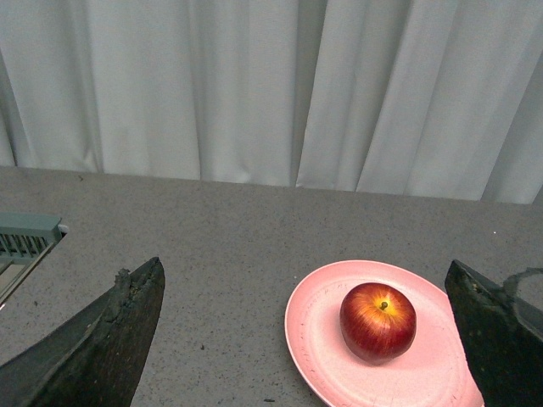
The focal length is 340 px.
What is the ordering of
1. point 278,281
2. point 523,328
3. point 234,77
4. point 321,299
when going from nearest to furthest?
point 523,328, point 321,299, point 278,281, point 234,77

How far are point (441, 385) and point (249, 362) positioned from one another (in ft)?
0.686

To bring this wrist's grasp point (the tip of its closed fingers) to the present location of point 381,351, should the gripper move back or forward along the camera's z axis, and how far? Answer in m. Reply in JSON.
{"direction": "forward", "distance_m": 0.241}

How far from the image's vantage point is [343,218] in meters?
0.634

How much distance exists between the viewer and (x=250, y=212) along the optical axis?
2.065 ft

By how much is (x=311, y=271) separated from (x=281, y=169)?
10.28 inches

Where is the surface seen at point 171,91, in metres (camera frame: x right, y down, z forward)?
(-0.181, -0.215, 0.617)

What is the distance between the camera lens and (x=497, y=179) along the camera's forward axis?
2.320 feet

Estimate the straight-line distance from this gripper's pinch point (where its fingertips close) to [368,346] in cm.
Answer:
28.8

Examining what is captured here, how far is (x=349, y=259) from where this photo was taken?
20.99 inches

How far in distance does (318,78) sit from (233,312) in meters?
0.408

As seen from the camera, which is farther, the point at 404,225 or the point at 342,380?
the point at 404,225

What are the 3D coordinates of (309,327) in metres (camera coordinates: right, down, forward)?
(0.047, 0.145, 0.411)

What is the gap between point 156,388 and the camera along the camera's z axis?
1.130 feet

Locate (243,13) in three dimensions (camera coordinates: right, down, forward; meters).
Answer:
(-0.044, -0.317, 0.545)

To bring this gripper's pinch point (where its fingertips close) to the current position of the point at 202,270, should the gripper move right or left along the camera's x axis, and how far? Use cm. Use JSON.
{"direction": "left", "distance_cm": 11.0}

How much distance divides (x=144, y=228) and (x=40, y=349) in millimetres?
532

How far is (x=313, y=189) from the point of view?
71.7cm

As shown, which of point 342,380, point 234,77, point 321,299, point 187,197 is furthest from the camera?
point 187,197

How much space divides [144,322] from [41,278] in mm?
477

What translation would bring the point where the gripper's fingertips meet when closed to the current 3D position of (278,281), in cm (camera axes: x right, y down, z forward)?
(0.1, 8.6, 38.2)

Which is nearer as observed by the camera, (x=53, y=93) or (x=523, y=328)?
(x=523, y=328)

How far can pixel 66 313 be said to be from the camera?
418 mm

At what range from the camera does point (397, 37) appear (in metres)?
0.559

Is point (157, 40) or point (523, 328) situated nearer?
point (523, 328)

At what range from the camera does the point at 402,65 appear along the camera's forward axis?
560 mm

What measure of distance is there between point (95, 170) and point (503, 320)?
2.585 feet
